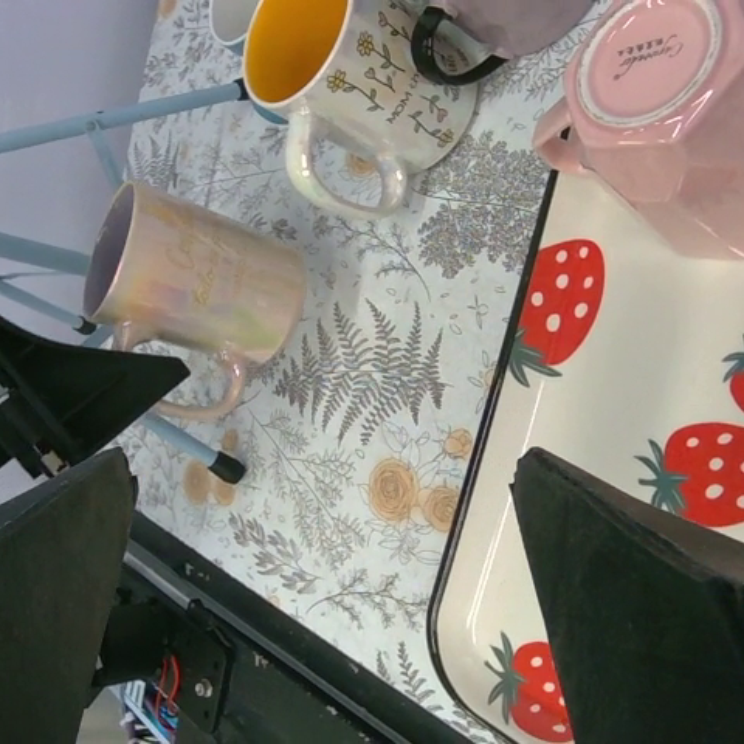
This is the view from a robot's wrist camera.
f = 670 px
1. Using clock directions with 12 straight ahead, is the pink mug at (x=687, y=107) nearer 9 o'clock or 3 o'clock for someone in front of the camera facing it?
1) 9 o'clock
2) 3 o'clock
1
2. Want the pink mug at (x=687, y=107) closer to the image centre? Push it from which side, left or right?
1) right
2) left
1
